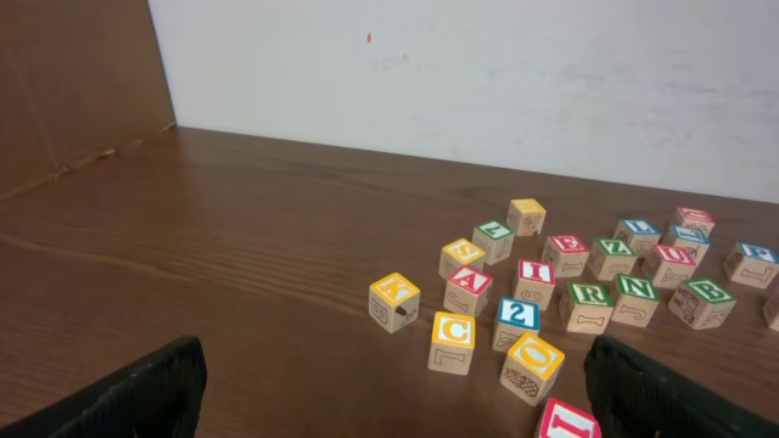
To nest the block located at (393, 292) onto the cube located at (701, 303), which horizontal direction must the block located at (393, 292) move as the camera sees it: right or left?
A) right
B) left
A
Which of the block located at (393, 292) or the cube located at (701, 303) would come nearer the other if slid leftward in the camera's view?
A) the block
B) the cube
B
